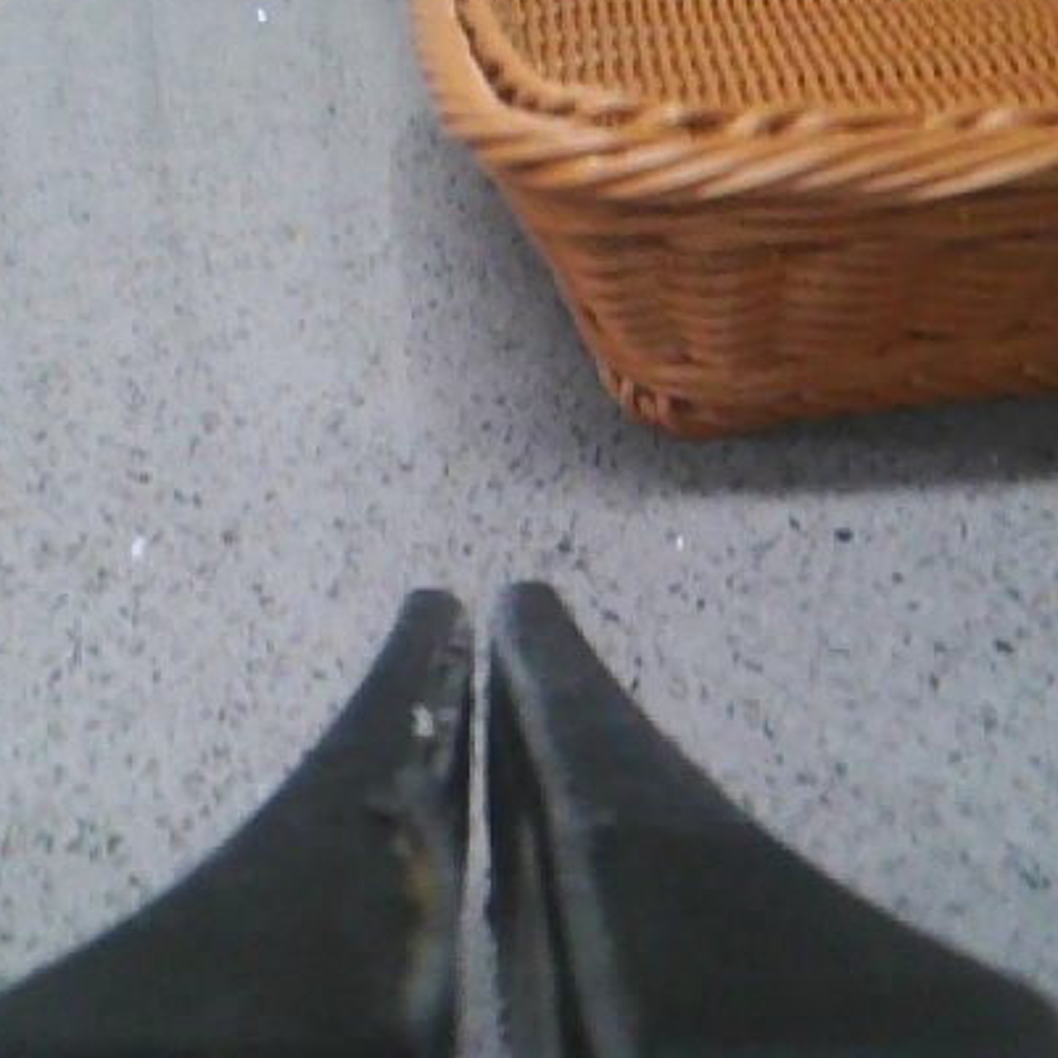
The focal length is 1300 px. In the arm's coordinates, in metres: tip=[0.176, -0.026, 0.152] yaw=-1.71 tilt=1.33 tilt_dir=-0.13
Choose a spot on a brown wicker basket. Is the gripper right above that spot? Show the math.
Brown wicker basket: at (953, 80)
Going straight down, the gripper lands at: (457, 1030)
Error right in the picture ≈ 0.127 m
Error up in the picture ≈ 0.245 m
Picture right, in the arm's axes = (cos(yaw), sin(yaw)) = (cos(-1.71), sin(-1.71)) = (-0.139, -0.990)
Picture up, in the arm's axes = (-sin(yaw), cos(yaw)) = (0.990, -0.139)
Move = error right × picture right + error up × picture up = 0.127 × (-0.139, -0.990) + 0.245 × (0.990, -0.139) = (0.225, -0.160) m
Goal = tip + move = (0.176, -0.026) + (0.225, -0.160) = (0.401, -0.186) m
Length of the move = √(0.225² + (-0.160)²) = 0.276 m
Lined up (within 0.02 m)? 0.276 ≥ 0.02, so no
